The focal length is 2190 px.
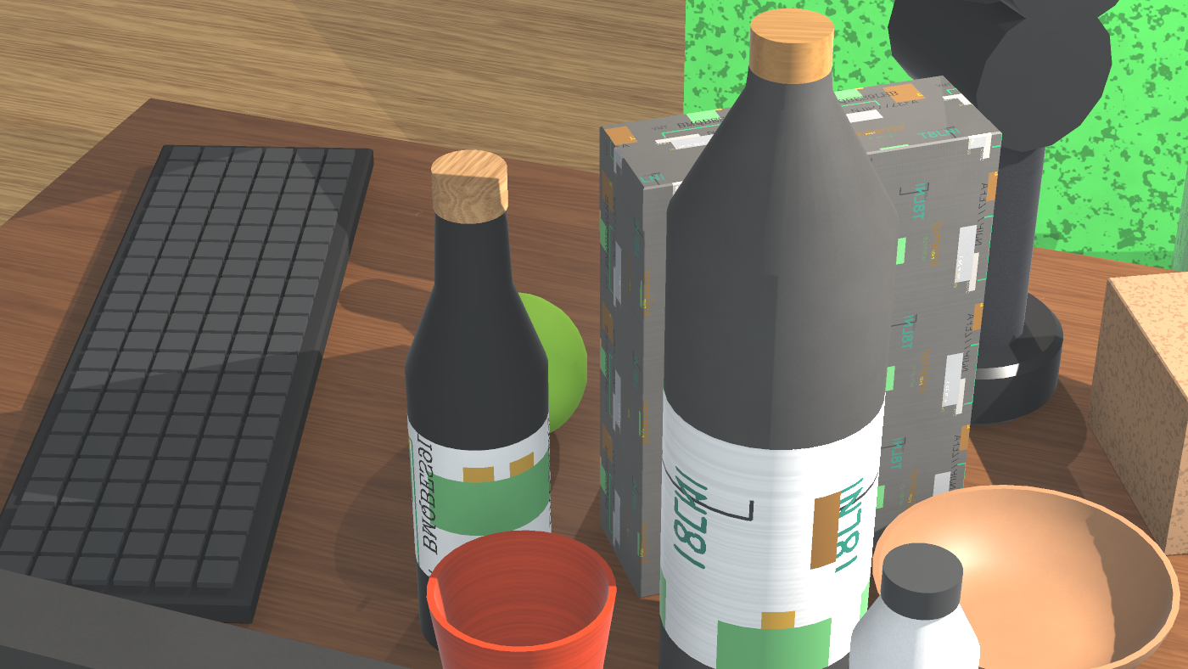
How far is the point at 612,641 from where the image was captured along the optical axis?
0.977m

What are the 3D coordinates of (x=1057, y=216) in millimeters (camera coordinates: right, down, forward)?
(464, -119, 2193)

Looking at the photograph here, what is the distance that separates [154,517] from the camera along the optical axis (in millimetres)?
1026

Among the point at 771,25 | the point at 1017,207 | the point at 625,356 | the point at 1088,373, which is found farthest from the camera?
the point at 1088,373

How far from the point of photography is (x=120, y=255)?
1.234 meters

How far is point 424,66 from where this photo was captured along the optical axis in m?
3.373

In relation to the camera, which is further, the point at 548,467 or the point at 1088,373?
the point at 1088,373

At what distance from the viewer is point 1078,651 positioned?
3.165 ft

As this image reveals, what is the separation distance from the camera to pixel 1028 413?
111.8 cm

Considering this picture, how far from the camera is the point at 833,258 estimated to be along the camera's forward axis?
31.30 inches

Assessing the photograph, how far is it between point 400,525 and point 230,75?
7.859 ft

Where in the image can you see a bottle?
(774, 370)

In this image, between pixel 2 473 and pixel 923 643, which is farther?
pixel 2 473

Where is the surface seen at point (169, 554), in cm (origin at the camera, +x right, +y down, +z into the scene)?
(-19.4, 10.1, 100.3)

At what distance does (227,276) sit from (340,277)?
62 mm

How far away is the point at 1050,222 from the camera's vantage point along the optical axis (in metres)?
2.199

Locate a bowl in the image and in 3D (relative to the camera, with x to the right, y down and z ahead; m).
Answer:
(1046, 576), at (0.208, 0.111, 1.005)

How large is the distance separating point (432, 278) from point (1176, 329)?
16.61 inches

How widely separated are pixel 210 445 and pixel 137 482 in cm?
4.2
